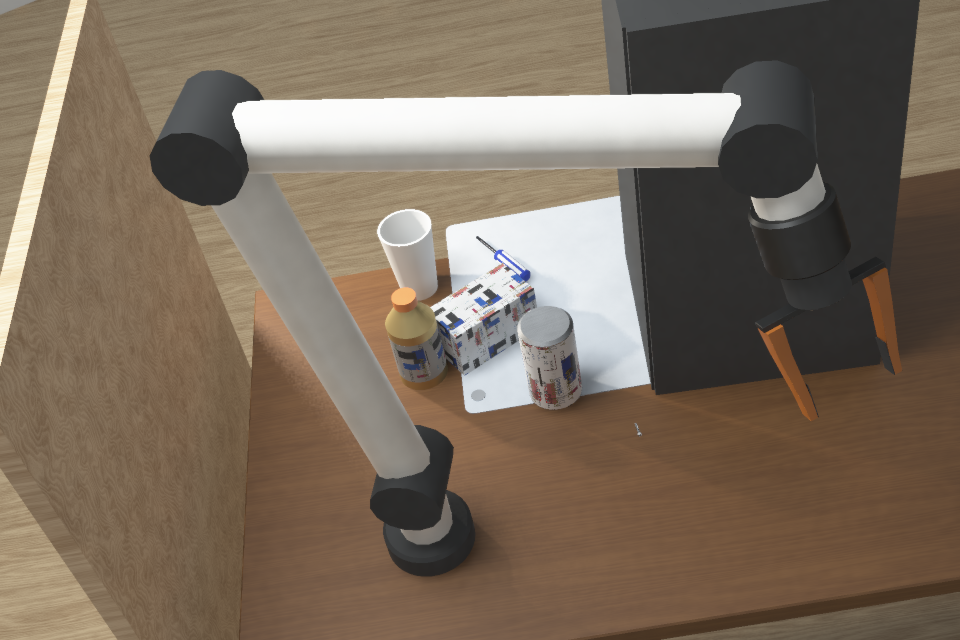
What depth does the camera see the can near (x=550, y=357) at in m?
~1.49 m
What depth does the camera see the screwdriver near (x=508, y=261) at in m?
~1.73 m
What depth does the camera see the cup near (x=410, y=250) at in m?
~1.65 m
What depth does the camera see the bottle near (x=415, y=341) at in m?
~1.55 m
What depth does the camera see point (x=289, y=186) at in m?
~3.27 m
What depth does the camera see point (x=716, y=113) at in m?
~1.02 m
